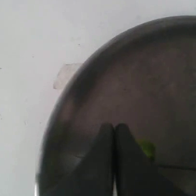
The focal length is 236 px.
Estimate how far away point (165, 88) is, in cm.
20.8
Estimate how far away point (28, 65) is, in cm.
19.8
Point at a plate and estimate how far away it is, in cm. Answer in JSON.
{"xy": [160, 84], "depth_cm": 20.8}
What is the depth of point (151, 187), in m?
0.067
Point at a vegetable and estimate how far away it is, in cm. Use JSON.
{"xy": [149, 149], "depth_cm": 18.8}
